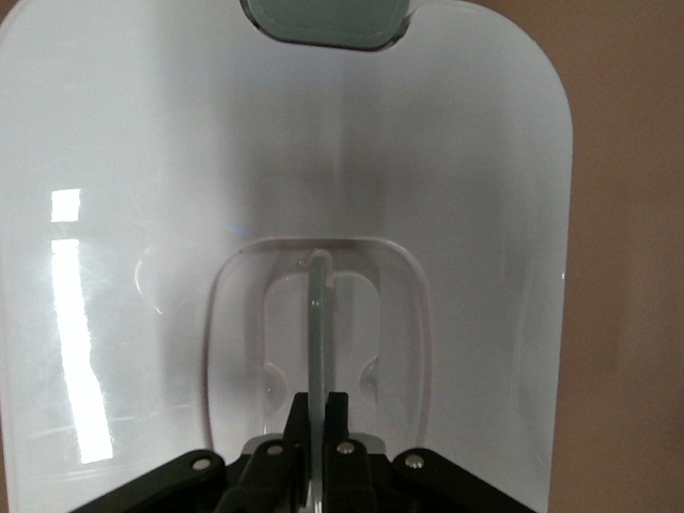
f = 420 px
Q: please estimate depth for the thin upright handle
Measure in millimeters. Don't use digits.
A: One hundred ninety-one millimetres.
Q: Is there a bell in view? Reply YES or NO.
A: NO.
